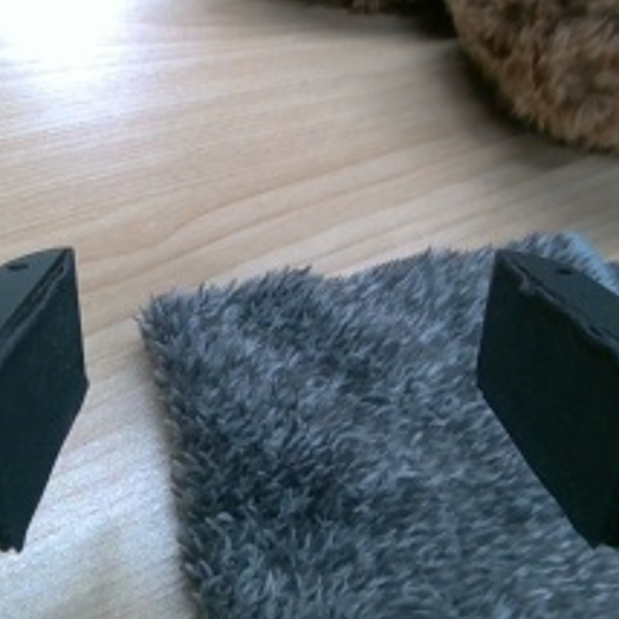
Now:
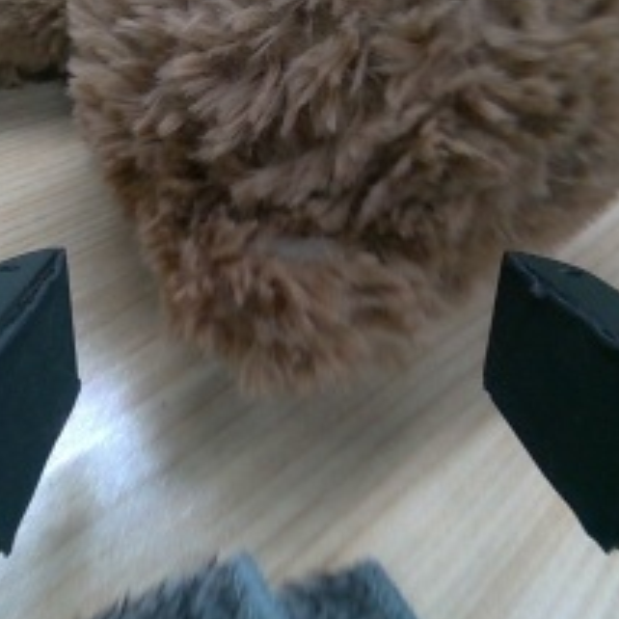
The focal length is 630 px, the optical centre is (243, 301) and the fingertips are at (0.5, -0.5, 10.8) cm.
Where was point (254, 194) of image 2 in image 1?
[604, 6]
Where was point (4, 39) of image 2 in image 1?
out of view
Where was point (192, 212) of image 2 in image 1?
[556, 24]
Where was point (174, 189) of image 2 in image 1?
[551, 10]
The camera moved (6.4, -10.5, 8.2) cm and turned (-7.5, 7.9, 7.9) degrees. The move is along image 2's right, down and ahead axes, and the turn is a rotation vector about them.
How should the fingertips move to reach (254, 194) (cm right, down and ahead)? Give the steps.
In image 1: (604, 6)
Lens distortion: small
Without the rotation = (604, 6) rotated by (7.5, -7.9, -7.9) degrees = (470, -121)
Disparity in y = -121 - 194 = -315 px
Pixels from centre = -121 - 301 = -422 px
Depth = (focal length * move down - pixels from centre * move ahead) / disparity = (630 * (-10.5) - (-422) * 8.2) / (-315) = (-6615 - (-3460.4)) / (-315) = -3154.6 / (-315) = 10.0 cm
Right of the camera = (x - centre x) * depth / focal length = (254 - 243) * 10.0 / 630 = 0.2 cm
Down from the camera = (y - centre y) * depth / focal length = (194 - 301) * 10.0 / 630 = -1.7 cm
Offset = (right, down, depth) - fingertips = (0.2, -1.7, 10.0) - (0.5, -0.5, 10.8) = (-0.3, -1.2, -0.8) cm
Between the fingers? maybe
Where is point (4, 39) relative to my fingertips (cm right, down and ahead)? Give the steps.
In image 1: out of view, so can't triangulate
Depth ≈ 15.8 cm
Right of the camera = (x - centre x) * depth / focal length = (4 - 243) * 15.8 / 630 = -6.0 cm
Down from the camera = (y - centre y) * depth / focal length = (39 - 301) * 15.8 / 630 = -6.6 cm
Offset = (right, down, depth) - fingertips = (-6.0, -6.6, 15.8) - (0.5, -0.5, 10.8) = (-6.5, -6.1, 5.0) cm
Between the fingers? no
